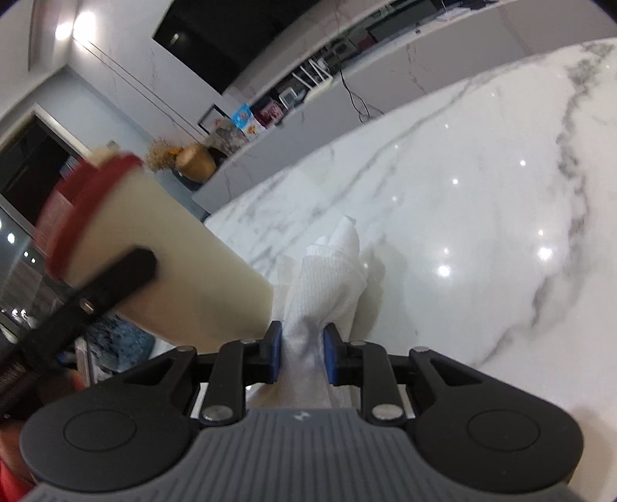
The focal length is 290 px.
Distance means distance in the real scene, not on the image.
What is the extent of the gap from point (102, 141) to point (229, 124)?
1433mm

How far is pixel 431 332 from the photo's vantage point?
0.501ft

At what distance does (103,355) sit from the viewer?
427mm

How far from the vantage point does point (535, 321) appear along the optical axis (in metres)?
0.108

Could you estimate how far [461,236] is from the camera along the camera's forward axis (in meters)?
0.173

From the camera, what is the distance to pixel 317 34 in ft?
4.170

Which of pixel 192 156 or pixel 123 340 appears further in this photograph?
pixel 192 156

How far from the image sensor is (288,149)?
68.64 inches

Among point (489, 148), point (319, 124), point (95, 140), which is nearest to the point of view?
point (489, 148)

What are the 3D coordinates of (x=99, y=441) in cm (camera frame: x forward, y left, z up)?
(4.1, 4.4, -3.9)

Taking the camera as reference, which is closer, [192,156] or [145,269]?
[145,269]

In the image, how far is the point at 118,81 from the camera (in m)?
1.835

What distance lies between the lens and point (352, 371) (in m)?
0.088

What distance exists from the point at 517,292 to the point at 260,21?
70.31 inches

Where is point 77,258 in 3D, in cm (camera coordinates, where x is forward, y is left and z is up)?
(11.2, 11.3, 0.2)

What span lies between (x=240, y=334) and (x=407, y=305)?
0.107m

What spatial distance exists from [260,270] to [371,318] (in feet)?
0.622
